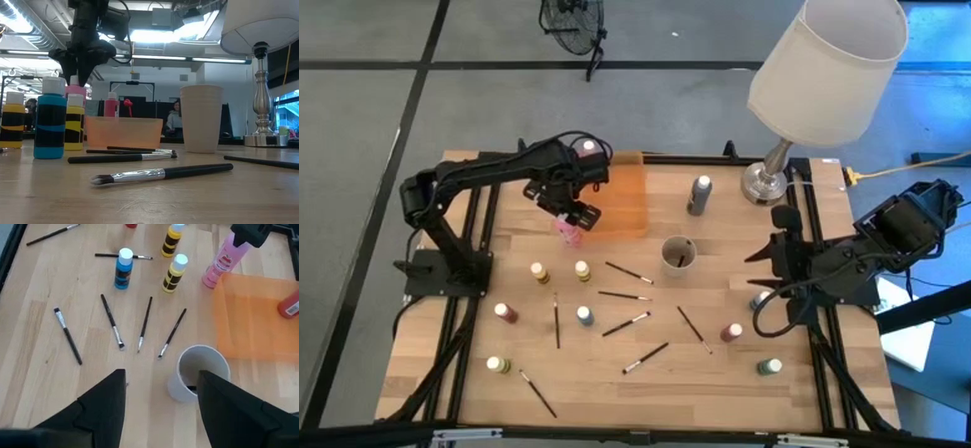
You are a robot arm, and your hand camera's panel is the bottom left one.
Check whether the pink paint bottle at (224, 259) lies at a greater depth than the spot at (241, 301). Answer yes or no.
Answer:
no
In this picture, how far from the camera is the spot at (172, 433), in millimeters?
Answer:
I'd estimate 453mm.
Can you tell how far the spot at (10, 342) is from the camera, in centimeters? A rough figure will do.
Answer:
It's about 46cm away.
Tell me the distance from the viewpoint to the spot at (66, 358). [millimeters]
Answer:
Around 469mm.
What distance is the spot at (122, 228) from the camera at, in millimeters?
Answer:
The spot at (122, 228) sits about 635mm away.
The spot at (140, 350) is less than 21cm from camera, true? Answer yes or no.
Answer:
no
